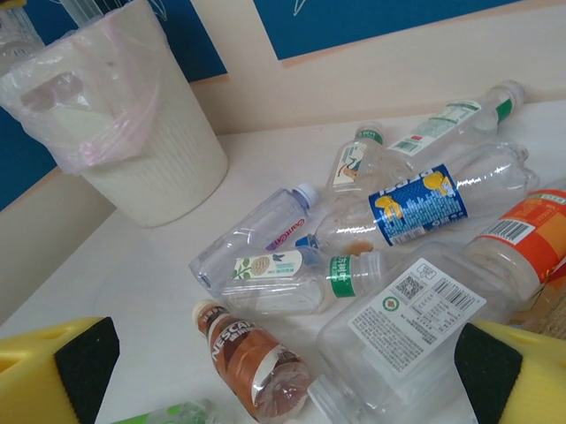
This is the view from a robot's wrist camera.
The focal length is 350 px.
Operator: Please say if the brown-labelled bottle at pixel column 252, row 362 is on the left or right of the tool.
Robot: Left.
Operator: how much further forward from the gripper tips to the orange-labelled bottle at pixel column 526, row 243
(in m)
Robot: Roughly 0.144 meters.
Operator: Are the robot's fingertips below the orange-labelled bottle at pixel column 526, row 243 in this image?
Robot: Yes.
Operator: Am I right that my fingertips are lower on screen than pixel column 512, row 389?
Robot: No.
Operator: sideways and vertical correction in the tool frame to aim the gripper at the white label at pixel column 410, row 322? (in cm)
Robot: Right 9.3 centimeters; down 11.5 centimeters.
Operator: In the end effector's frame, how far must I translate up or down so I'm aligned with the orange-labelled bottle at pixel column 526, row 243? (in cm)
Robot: Down 5.9 centimeters.
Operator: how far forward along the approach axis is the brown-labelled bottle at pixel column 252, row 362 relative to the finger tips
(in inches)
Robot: Roughly 4.7 inches.
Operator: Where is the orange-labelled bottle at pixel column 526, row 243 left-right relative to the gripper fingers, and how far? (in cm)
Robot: Right 17.4 centimeters.
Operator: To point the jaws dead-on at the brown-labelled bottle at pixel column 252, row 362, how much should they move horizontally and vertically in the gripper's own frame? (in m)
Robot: Left 0.025 meters; down 0.153 meters.
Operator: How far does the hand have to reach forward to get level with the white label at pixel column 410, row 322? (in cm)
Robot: Roughly 12.3 centimeters.
